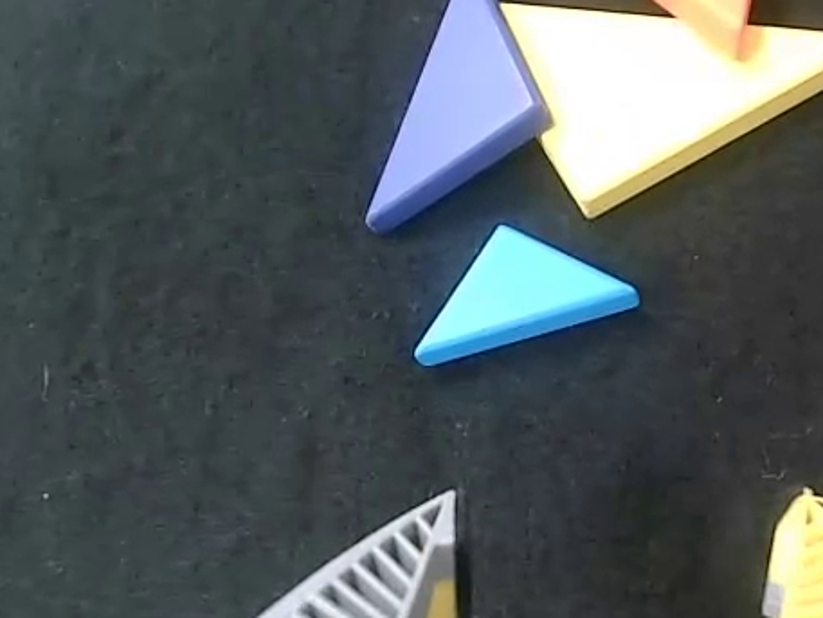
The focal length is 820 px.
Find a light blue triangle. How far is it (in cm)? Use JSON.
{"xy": [521, 298], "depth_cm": 17.0}
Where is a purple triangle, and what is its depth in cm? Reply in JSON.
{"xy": [461, 103], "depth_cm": 18.3}
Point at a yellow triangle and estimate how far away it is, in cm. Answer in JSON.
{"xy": [669, 92], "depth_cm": 17.7}
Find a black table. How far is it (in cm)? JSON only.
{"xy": [162, 328], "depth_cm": 20.3}
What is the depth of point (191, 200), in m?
0.213
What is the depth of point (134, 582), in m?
0.183
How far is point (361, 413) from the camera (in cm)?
18.1
